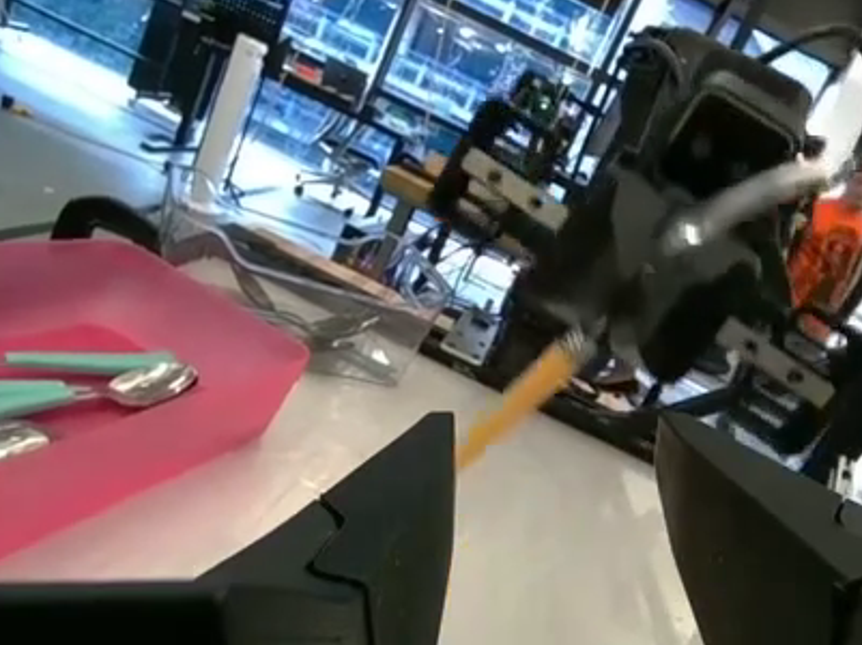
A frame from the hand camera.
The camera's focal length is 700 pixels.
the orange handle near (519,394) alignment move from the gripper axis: left by 0.2 cm, then down by 4.3 cm
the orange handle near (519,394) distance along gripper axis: 10.6 cm
